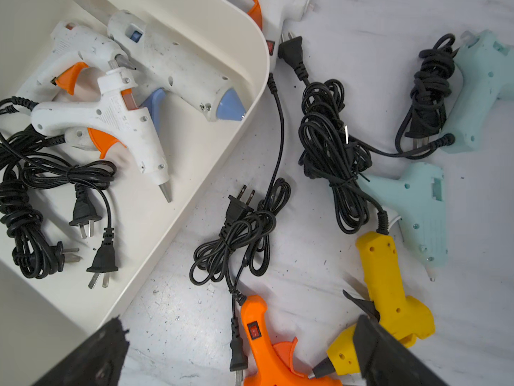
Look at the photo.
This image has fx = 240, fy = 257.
the small white gun seen at 276,4 distance from fingertips: 31.3 cm
